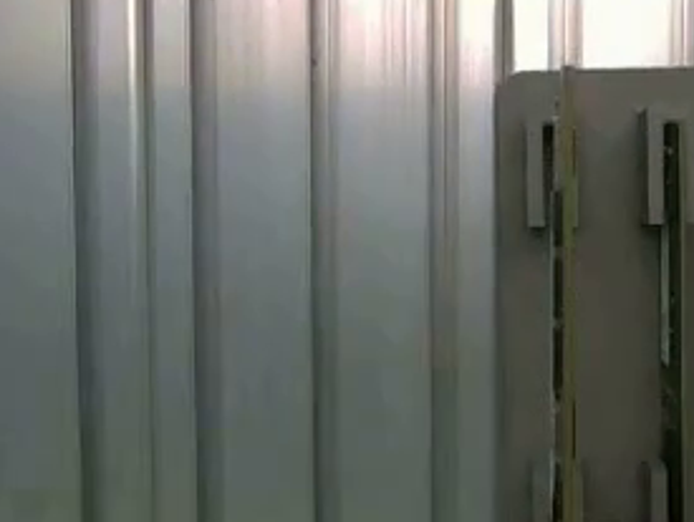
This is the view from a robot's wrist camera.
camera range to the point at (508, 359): 318 mm.
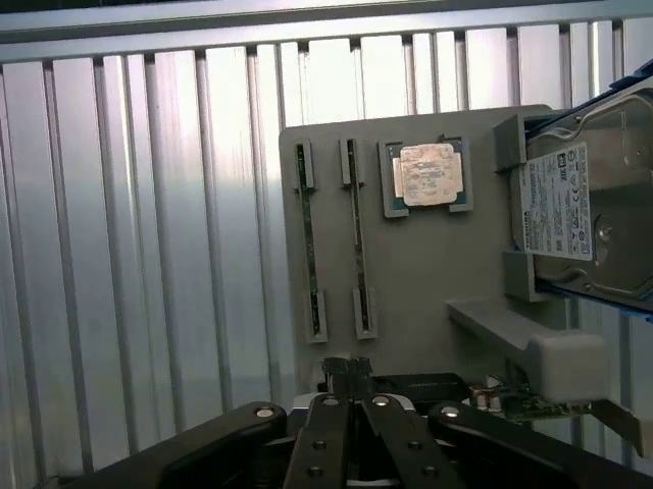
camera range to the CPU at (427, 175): 286 mm.
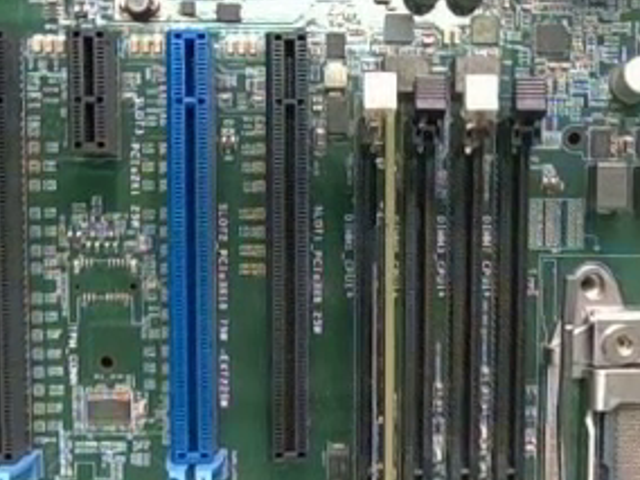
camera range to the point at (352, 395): 196 mm.
